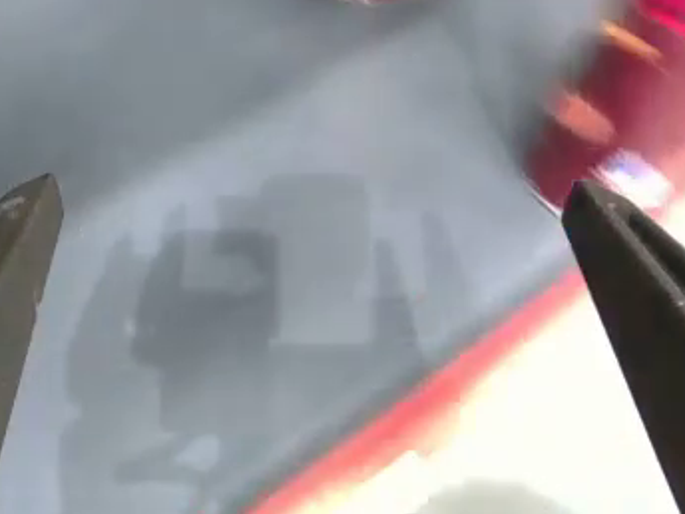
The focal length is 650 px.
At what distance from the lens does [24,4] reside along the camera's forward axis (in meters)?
0.327

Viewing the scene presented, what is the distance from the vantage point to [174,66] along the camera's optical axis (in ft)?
1.034

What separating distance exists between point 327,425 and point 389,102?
153 millimetres

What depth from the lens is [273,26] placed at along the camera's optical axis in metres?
0.327

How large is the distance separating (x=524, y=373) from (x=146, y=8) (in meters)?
0.256

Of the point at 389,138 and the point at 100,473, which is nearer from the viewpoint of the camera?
the point at 100,473

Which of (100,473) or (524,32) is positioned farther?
(524,32)

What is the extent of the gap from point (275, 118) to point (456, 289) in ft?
0.379

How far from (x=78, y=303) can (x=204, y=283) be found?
54mm

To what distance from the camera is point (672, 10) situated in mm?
194

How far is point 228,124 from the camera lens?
302mm

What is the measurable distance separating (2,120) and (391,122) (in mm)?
188

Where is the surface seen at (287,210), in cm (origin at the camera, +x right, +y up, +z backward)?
(-2.4, 2.1, -28.6)

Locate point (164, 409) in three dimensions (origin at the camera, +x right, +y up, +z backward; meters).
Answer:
(-0.069, -0.059, -0.248)

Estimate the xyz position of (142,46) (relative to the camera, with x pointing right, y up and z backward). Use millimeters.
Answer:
(-102, 107, -319)

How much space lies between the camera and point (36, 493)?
23.3cm

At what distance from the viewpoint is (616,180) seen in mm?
252

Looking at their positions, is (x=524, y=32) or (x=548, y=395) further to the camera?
(x=524, y=32)

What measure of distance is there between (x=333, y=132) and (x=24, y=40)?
6.71 inches

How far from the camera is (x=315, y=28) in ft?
1.072

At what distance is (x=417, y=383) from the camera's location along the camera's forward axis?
0.257 metres
